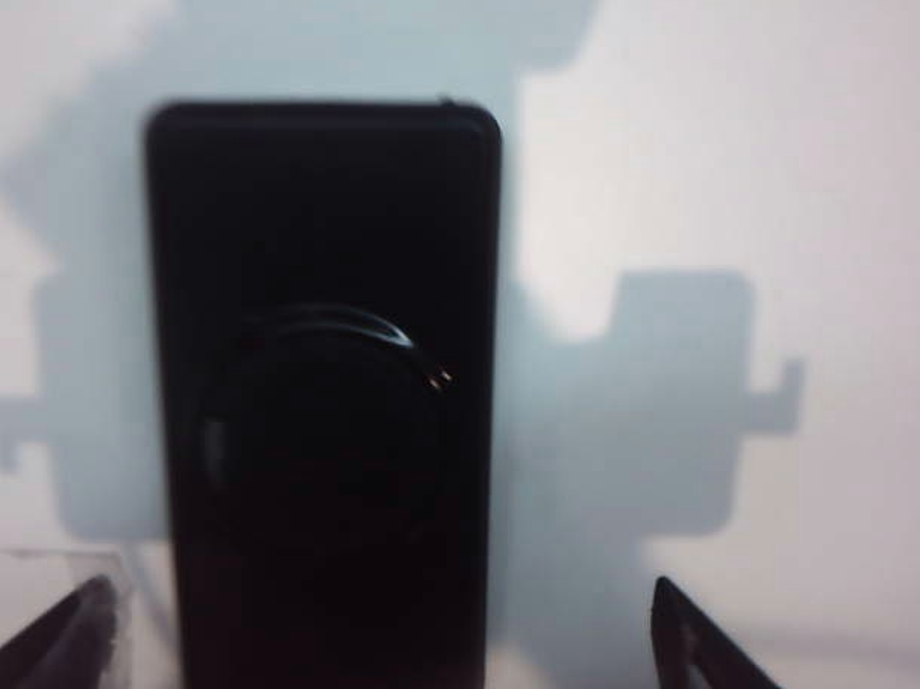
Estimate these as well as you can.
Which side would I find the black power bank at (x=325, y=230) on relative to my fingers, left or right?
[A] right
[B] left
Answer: B
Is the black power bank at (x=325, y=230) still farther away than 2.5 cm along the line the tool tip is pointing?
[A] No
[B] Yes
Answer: B
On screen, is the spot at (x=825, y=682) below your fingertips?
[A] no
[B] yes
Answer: B
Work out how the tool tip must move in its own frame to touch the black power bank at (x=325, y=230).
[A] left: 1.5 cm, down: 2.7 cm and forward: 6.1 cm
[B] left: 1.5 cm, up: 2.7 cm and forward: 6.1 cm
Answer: B
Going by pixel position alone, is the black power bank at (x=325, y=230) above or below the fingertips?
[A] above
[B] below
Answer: A
